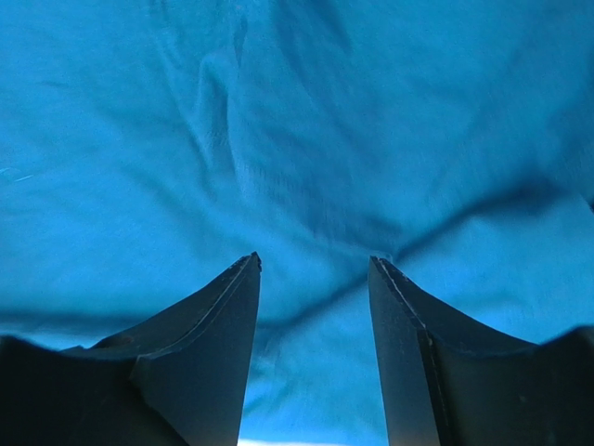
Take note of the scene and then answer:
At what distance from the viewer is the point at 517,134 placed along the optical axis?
0.185m

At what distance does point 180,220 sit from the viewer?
8.99 inches

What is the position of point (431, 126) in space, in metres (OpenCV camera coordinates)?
(0.065, -0.046, 0.190)

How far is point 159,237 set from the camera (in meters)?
0.234

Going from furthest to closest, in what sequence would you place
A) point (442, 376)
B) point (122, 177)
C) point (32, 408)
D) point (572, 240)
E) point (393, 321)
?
1. point (122, 177)
2. point (572, 240)
3. point (393, 321)
4. point (442, 376)
5. point (32, 408)

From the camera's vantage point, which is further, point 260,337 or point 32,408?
point 260,337

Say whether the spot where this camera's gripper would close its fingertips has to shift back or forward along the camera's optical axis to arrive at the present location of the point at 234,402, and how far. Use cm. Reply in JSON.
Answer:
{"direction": "back", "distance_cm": 4.1}

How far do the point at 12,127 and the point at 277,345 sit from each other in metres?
0.190

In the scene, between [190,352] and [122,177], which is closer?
[190,352]

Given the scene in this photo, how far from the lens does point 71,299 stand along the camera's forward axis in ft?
0.850

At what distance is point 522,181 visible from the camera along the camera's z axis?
0.632 feet

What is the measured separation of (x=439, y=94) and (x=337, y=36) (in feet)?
0.179

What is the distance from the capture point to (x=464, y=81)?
18.2cm

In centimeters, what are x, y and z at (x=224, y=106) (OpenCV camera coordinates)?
(-3.6, -5.8, 19.9)

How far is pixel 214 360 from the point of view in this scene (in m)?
0.090

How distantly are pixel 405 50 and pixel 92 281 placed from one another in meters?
0.222

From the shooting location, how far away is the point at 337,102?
0.625ft

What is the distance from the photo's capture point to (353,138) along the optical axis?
0.643 feet

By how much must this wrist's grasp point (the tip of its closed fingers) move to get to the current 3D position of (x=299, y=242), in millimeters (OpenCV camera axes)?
(-4, -6, 72)

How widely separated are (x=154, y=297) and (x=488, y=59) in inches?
8.83

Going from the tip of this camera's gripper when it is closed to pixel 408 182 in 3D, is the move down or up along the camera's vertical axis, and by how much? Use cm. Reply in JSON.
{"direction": "up", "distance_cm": 3.7}

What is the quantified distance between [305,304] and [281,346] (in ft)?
0.090

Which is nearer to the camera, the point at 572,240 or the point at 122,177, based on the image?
the point at 572,240

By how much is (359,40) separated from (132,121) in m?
0.123

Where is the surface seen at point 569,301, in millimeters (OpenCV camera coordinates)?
(139, 40, 197)

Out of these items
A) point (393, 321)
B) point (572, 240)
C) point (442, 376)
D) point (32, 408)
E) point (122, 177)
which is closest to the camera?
point (32, 408)

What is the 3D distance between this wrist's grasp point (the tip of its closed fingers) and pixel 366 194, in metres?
0.071
